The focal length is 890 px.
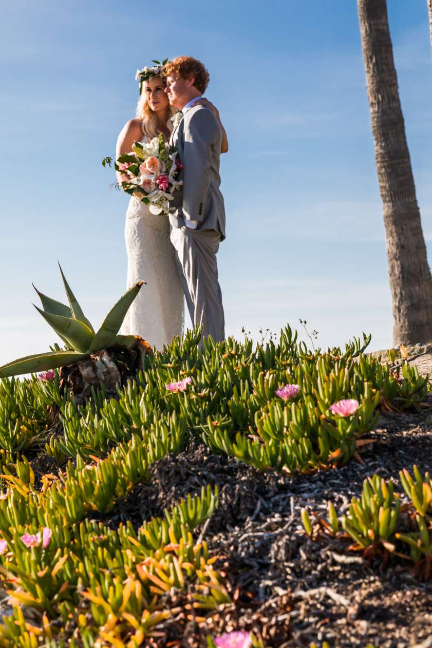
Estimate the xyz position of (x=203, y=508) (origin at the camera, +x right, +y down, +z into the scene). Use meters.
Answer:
(-0.05, 0.66, 3.14)

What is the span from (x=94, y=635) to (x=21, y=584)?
18.3 inches

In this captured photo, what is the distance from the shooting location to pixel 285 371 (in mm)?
4616

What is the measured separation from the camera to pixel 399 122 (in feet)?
36.5

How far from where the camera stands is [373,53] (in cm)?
1123

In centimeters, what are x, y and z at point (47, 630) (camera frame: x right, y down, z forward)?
(-52, 95, 267)

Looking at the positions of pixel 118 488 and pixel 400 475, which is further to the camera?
pixel 118 488

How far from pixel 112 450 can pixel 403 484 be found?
5.67ft

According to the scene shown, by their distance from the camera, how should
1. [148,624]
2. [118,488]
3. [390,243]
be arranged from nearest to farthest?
1. [148,624]
2. [118,488]
3. [390,243]

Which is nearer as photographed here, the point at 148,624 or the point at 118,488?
the point at 148,624

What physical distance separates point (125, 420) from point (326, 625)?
87.8 inches

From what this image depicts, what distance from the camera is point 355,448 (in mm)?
3601

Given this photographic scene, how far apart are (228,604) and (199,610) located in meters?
0.12

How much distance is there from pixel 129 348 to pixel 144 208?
3063 mm

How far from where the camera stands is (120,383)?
541cm

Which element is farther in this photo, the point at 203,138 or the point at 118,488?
the point at 203,138

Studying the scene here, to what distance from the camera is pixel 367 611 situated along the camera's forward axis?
8.54ft

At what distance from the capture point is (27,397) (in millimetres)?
5535

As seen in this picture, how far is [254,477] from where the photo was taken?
11.6 ft

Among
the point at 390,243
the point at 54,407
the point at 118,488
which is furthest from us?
the point at 390,243

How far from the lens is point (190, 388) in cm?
458

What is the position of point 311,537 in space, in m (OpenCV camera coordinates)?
(0.33, 0.73, 3.00)

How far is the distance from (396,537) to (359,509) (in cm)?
16
